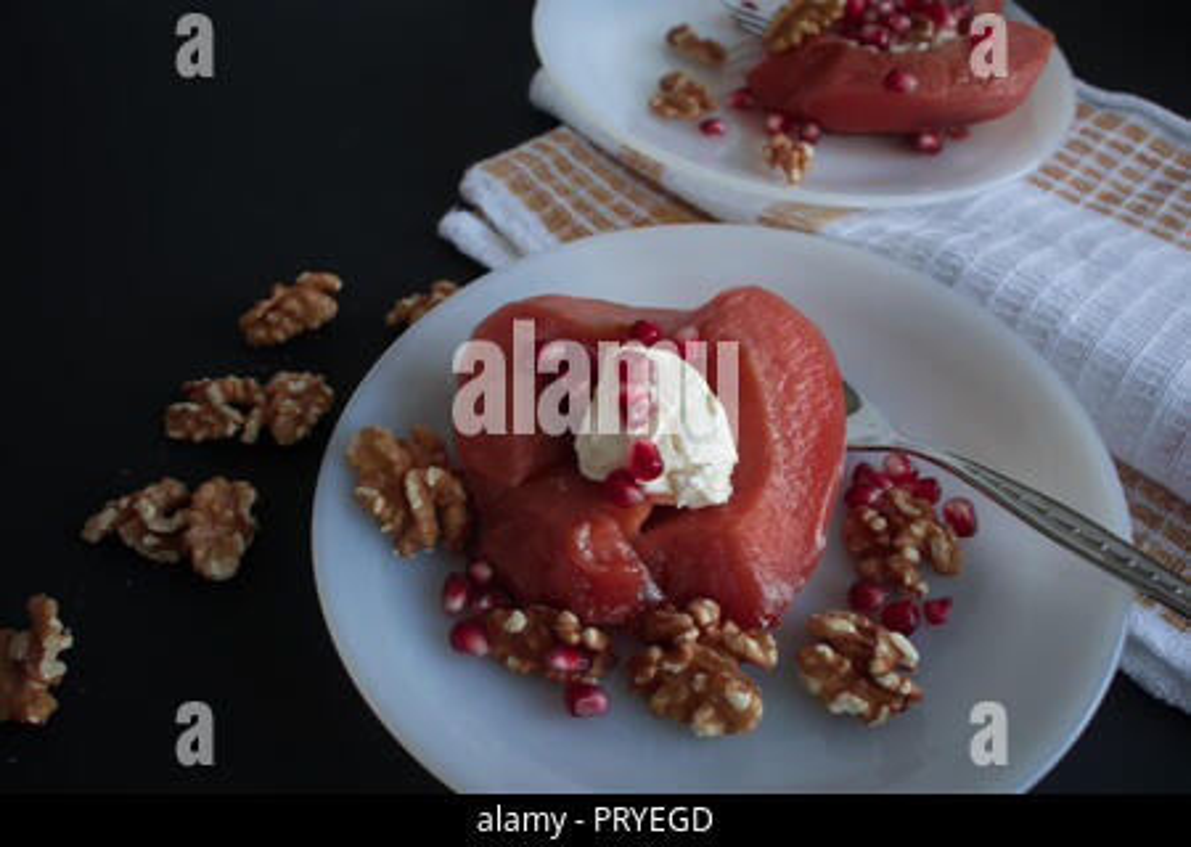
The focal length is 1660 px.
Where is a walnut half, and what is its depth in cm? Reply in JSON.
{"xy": [858, 668], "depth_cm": 37.5}
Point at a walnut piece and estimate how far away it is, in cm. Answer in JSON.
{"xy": [183, 525], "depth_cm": 42.1}
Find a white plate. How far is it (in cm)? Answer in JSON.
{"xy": [797, 742], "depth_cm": 36.9}
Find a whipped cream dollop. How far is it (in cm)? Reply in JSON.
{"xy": [665, 427], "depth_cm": 37.9}
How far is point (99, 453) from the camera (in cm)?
44.6
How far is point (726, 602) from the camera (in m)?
0.38
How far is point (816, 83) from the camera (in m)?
0.51
